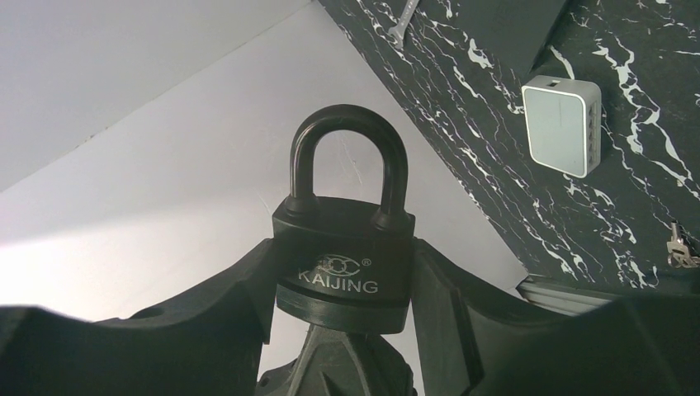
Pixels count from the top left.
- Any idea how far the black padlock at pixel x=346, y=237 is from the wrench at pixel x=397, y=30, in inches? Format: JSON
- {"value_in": 19}
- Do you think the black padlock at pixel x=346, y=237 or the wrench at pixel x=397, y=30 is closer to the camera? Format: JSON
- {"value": "black padlock"}
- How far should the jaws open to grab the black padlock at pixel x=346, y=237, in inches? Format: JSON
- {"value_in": 2}
